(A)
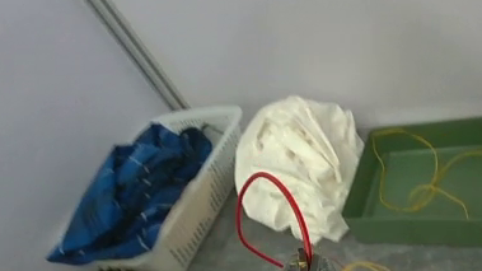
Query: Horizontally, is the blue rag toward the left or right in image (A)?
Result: left
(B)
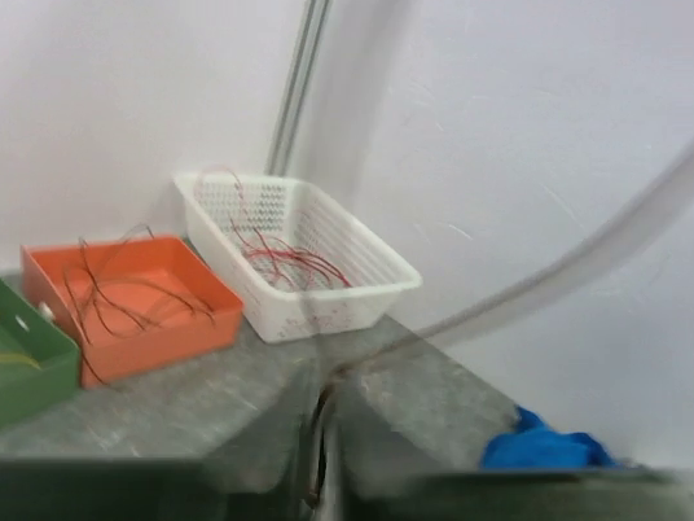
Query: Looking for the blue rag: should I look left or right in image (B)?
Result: right
